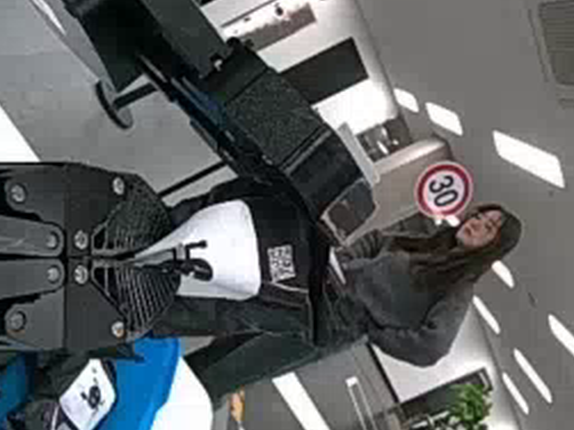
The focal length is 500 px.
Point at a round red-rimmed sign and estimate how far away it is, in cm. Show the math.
Pixel: (447, 186)
Edges: (417, 189), (472, 189)
Size in the image = 472 - 417 = 55 px
True size ~ 45.1 cm
Depth = focal length * true size / size in the image = 500 * 45.1 / 55 = 410.0 cm
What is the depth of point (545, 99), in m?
3.617
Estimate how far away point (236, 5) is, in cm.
725.2
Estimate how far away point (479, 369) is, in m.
8.489
